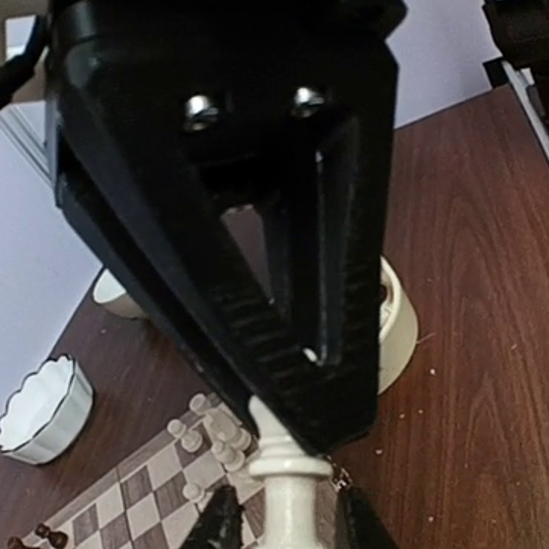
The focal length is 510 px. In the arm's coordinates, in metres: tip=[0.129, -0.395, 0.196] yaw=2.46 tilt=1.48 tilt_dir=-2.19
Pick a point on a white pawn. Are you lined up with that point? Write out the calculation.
White pawn: pixel (190, 440)
Going straight down, the gripper lands at: (291, 509)
Offset right in the image ≈ -0.171 m
Offset up in the image ≈ 0.176 m
Image right, in the arm's axes = (cos(yaw), sin(yaw)) = (cos(2.46), sin(2.46)) = (-0.777, 0.630)
Image up, in the arm's axes = (-sin(yaw), cos(yaw)) = (-0.630, -0.777)
Move = offset right × image right + offset up × image up = -0.171 × (-0.777, 0.630) + 0.176 × (-0.630, -0.777) = (0.022, -0.244) m
Goal = tip + move = (0.129, -0.395) + (0.022, -0.244) = (0.151, -0.639) m
Length of the move = √(0.022² + (-0.244)²) = 0.245 m
Lined up (within 0.02 m)? 0.245 ≥ 0.02, so no
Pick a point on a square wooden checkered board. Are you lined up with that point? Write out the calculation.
Square wooden checkered board: pixel (126, 525)
Going straight down, the gripper lands at: (291, 509)
Offset right in the image ≈ -0.230 m
Offset up in the image ≈ 0.119 m (measured parallel to the ground, though from here the point appears below the landing spot)
Image right, in the arm's axes = (cos(yaw), sin(yaw)) = (cos(2.46), sin(2.46)) = (-0.777, 0.630)
Image up, in the arm's axes = (-sin(yaw), cos(yaw)) = (-0.630, -0.777)
Move = offset right × image right + offset up × image up = -0.230 × (-0.777, 0.630) + 0.119 × (-0.630, -0.777) = (0.104, -0.237) m
Goal = tip + move = (0.129, -0.395) + (0.104, -0.237) = (0.233, -0.632) m
Length of the move = √(0.104² + (-0.237)²) = 0.259 m
Lined up (within 0.02 m)? 0.259 ≥ 0.02, so no
